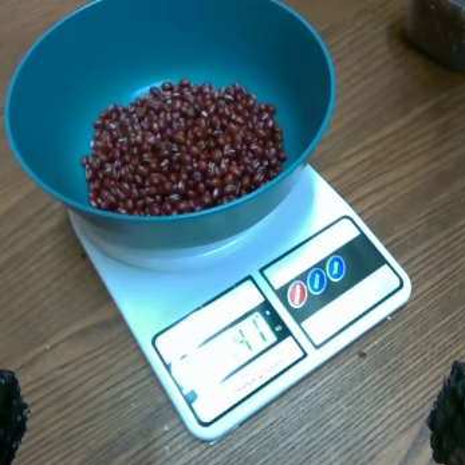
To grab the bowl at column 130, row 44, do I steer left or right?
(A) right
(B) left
(B)
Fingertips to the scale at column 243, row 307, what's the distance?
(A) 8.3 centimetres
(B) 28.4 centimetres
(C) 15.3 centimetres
(C)
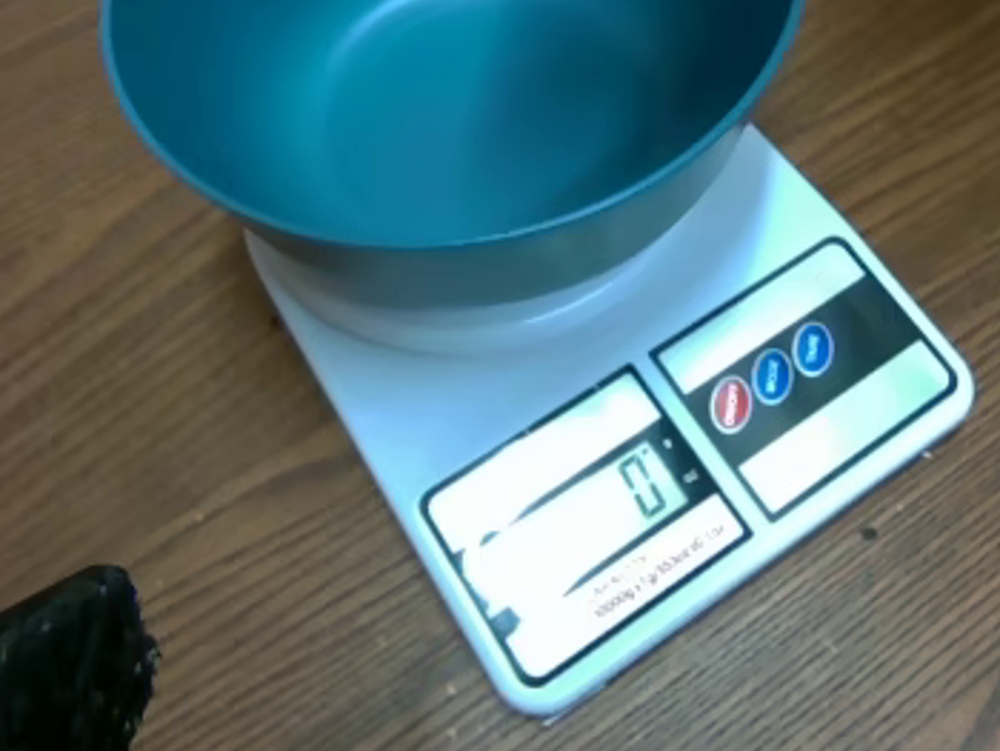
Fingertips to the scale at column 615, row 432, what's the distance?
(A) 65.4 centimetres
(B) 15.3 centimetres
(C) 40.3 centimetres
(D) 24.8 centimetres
(B)
